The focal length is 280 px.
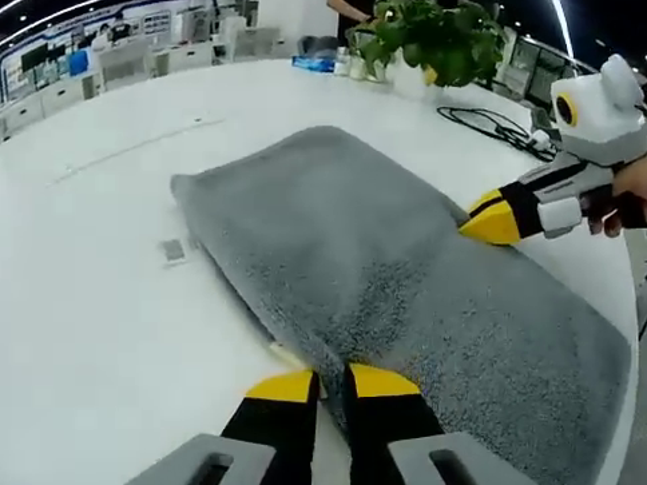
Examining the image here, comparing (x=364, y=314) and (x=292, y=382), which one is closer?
(x=292, y=382)

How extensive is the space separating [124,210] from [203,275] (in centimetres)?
11.6

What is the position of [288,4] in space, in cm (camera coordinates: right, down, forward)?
(-46.7, -272.5, 238.9)

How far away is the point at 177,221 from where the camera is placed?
19.5 centimetres

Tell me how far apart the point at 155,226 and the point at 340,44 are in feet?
2.545

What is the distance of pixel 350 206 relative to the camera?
0.191m

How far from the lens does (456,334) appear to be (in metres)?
0.127

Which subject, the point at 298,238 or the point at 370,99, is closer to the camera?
the point at 298,238

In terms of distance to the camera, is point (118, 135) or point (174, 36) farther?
point (174, 36)

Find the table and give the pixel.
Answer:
[72, 277]

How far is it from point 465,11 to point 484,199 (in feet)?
1.872

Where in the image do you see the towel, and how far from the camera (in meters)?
(380, 277), 0.148 meters

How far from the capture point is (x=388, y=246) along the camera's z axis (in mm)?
166

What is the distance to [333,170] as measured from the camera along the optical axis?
225 mm

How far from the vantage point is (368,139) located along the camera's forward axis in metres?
0.343

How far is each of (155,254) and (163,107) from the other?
40.0 centimetres

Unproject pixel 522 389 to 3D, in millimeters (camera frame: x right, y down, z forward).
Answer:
(99, 76, 103)

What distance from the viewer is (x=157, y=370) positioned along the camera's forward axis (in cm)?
11.4

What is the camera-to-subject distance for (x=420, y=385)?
0.109 m
